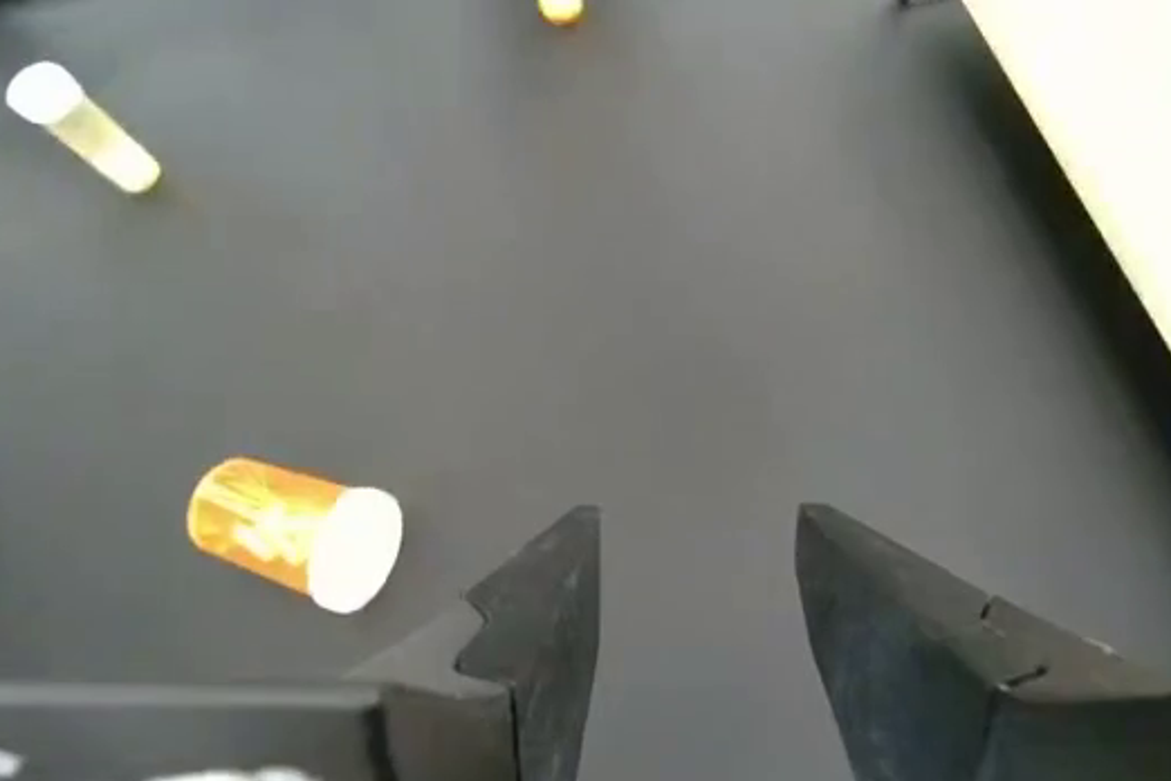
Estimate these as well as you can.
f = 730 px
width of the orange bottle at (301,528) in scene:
40 mm
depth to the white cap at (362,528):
270 mm
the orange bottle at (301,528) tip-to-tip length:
79 mm
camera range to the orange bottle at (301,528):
261 mm
